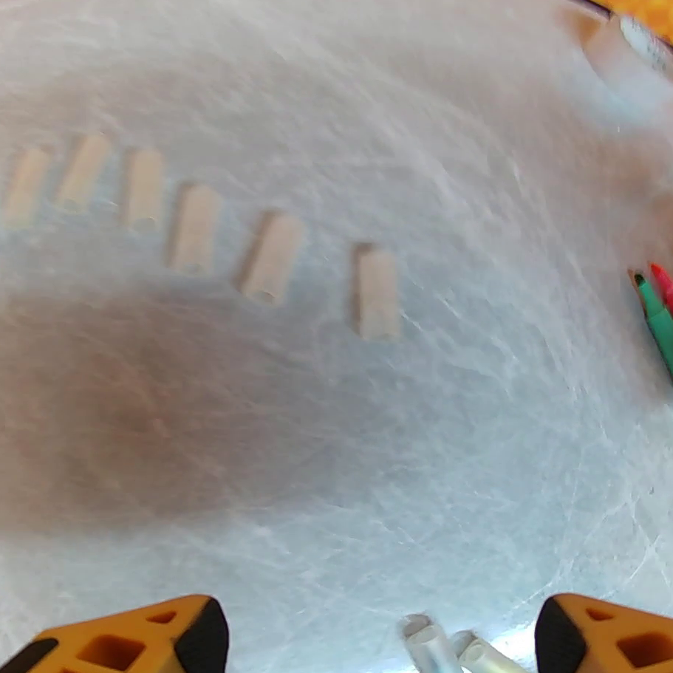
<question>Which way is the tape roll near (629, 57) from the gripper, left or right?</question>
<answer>right</answer>
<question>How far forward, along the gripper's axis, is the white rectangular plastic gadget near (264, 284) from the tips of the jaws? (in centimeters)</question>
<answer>~13.2 centimeters</answer>
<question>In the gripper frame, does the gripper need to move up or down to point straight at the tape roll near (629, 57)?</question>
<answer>up</answer>
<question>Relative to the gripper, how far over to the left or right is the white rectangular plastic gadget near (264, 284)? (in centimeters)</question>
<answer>left by 3.1 centimeters</answer>
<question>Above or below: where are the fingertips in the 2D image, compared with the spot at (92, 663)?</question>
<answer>above</answer>
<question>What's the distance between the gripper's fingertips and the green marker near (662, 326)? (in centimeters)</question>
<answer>~25.0 centimeters</answer>
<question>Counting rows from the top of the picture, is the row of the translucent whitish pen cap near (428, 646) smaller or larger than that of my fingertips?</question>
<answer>larger</answer>
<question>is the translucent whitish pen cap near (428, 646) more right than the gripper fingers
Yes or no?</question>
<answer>yes</answer>
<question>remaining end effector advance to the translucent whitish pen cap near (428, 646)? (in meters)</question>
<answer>~0.048 meters</answer>
